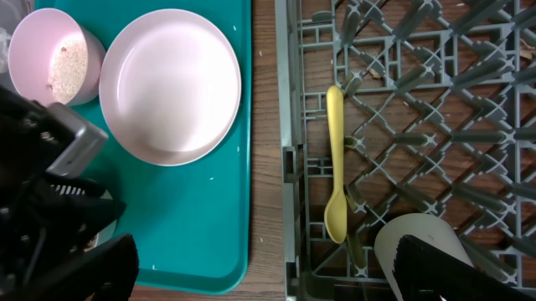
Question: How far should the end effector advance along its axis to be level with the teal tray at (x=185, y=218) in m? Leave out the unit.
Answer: 0.21

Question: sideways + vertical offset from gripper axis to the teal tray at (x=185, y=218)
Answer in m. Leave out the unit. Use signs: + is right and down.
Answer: [-0.10, 0.15]

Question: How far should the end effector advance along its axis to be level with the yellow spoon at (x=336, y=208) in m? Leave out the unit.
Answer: 0.15

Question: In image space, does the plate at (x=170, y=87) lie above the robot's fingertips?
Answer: yes

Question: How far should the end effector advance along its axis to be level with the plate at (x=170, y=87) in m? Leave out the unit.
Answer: 0.27

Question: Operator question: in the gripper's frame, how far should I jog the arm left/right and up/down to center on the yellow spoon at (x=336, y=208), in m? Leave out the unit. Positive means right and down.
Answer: [0.07, 0.10]

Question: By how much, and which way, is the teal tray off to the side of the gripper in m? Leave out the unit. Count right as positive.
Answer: -0.10

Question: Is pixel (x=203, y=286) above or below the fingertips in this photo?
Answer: below

